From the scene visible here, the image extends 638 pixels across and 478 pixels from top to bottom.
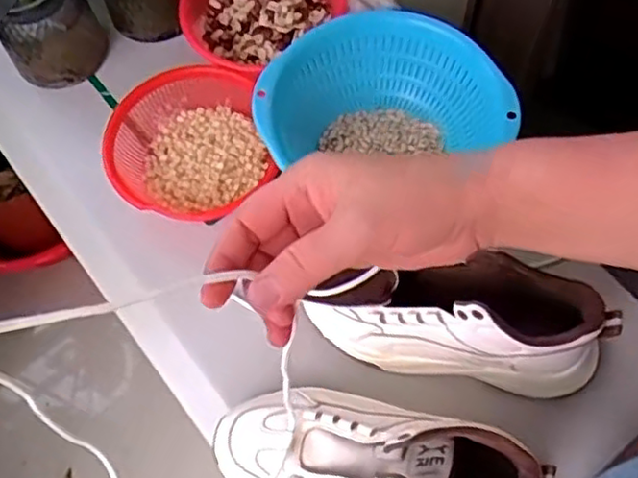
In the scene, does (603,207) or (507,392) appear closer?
(603,207)

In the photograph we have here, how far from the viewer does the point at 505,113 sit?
63.7 centimetres

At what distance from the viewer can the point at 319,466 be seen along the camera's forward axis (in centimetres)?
52.9

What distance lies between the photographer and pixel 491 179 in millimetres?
301

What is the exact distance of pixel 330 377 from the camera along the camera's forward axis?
0.62 metres

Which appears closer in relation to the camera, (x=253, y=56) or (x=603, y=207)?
(x=603, y=207)

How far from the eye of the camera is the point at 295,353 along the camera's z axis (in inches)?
24.41

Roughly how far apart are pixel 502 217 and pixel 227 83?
1.518 feet

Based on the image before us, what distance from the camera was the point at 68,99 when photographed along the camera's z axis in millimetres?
758

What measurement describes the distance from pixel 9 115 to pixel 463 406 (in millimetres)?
579

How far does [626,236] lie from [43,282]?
134.8 centimetres

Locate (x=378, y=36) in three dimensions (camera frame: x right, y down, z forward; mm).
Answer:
(61, -210, 695)

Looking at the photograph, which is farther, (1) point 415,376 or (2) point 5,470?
(2) point 5,470

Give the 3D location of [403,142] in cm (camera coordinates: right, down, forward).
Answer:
(9.0, -10.3, 71.4)

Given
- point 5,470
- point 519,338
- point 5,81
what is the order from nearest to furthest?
1. point 519,338
2. point 5,81
3. point 5,470

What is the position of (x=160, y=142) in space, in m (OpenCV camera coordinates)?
(-0.170, -0.104, 0.721)

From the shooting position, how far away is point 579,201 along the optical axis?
303mm

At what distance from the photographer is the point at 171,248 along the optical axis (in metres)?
0.67

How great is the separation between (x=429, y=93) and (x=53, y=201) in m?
0.41

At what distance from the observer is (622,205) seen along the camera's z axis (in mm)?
304

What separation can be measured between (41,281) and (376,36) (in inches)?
40.73

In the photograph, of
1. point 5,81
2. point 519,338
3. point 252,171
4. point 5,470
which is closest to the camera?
point 519,338

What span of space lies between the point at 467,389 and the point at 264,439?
19.2cm
